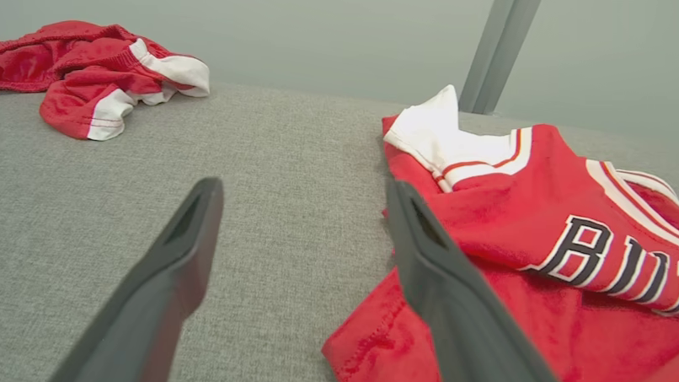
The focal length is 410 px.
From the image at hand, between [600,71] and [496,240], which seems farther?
[600,71]

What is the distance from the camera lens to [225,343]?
0.189 metres

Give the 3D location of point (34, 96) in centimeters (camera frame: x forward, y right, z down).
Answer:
(34.0, -28.1, -8.7)

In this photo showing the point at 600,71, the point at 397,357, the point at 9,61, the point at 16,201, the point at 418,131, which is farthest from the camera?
the point at 600,71

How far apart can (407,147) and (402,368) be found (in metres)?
0.155

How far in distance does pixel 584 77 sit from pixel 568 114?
0.071 m

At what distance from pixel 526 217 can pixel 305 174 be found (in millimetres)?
142

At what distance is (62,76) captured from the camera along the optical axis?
1.133 feet

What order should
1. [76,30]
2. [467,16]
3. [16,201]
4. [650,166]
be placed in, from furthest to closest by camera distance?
[467,16]
[650,166]
[76,30]
[16,201]

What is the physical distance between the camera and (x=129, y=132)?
30.7cm

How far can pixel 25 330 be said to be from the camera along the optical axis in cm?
17.4

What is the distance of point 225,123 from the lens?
0.340 m

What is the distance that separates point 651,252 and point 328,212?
18.2 cm

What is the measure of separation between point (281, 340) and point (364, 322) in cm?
4.1

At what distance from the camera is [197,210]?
0.088 metres

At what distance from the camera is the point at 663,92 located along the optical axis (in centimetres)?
76.3

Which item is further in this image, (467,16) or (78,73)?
(467,16)

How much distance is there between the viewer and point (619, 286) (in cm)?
23.2

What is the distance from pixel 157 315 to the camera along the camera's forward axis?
0.067 meters

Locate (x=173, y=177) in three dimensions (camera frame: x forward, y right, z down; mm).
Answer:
(272, -115, -9)

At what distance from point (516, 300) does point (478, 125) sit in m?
0.249

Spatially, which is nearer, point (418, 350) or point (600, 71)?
point (418, 350)

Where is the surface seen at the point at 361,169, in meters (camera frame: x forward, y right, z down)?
(0.314, 0.016, -0.016)
